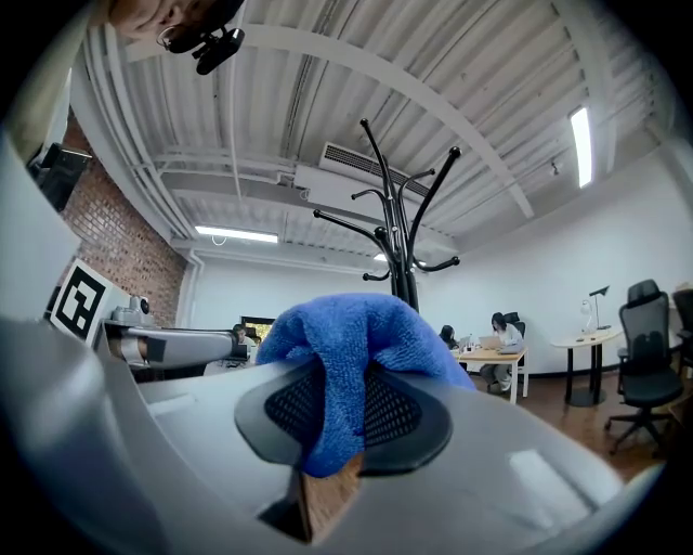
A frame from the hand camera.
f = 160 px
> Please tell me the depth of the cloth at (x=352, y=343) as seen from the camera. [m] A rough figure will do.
Looks like 0.08 m.
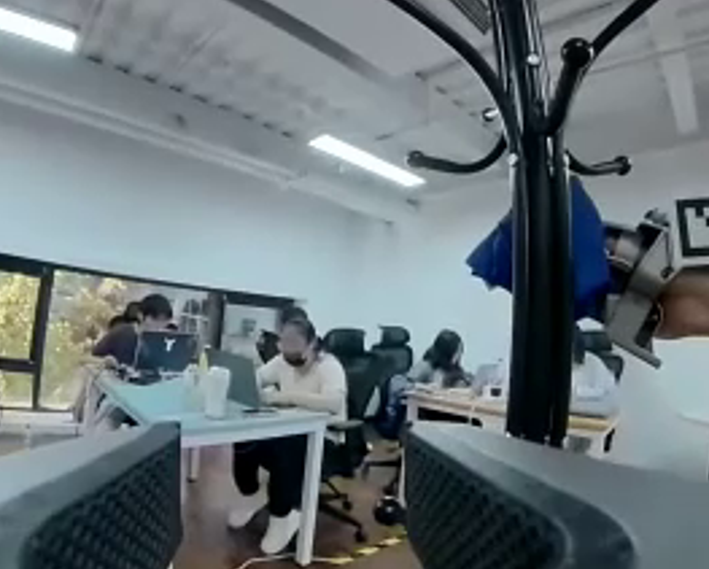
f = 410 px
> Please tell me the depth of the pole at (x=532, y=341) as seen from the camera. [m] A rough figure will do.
Looks like 0.33 m.
